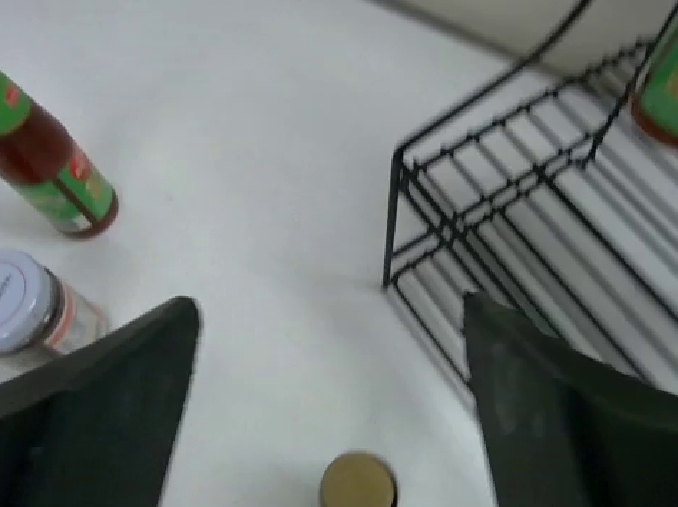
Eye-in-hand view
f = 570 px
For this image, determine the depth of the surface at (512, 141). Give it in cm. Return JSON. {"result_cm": 44.6}
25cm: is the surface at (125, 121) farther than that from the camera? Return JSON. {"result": true}
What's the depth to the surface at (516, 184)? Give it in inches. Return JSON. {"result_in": 16.0}
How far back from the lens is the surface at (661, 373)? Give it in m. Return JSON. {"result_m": 0.379}
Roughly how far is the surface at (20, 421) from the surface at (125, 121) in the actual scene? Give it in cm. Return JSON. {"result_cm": 46.7}
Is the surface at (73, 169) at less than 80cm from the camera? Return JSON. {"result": true}
